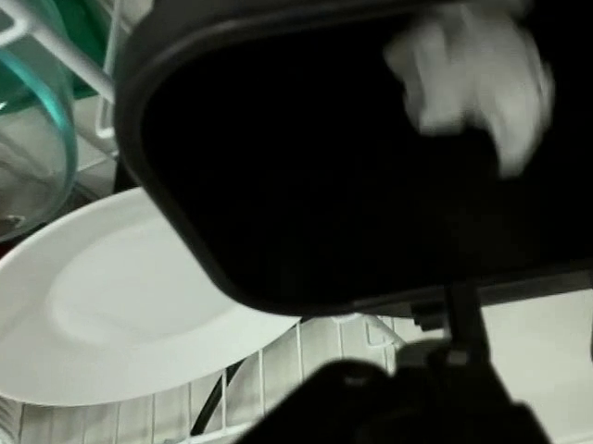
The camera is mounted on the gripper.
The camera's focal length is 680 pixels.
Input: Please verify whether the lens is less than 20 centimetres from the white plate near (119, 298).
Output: Nope.
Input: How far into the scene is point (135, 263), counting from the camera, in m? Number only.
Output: 0.42
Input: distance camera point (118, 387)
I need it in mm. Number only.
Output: 477
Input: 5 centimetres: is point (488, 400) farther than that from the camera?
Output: Yep.
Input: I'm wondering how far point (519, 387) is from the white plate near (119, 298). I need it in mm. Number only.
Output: 283
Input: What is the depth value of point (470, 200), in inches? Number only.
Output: 9
